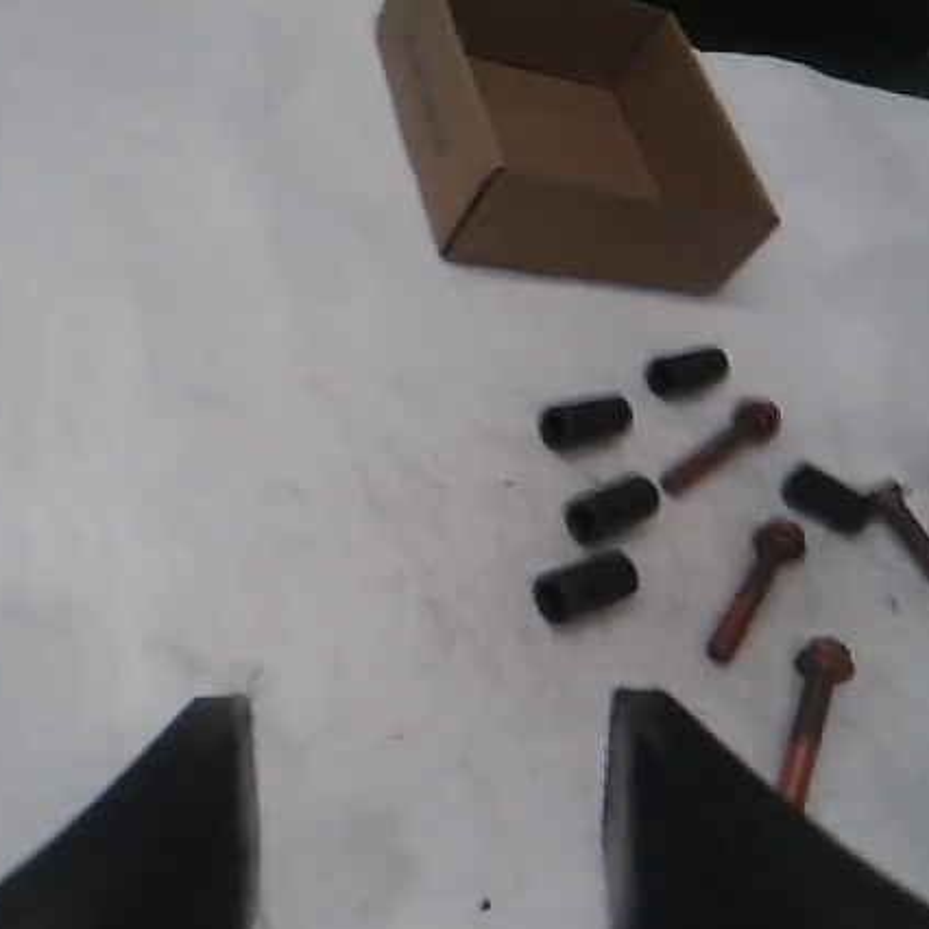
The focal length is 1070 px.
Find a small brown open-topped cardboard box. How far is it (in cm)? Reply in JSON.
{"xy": [574, 147], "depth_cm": 53.5}
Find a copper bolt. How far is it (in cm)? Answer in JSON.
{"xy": [777, 544], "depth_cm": 41.5}
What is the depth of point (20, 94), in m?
0.395
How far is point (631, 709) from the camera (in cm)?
11.2
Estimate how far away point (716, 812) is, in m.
0.090
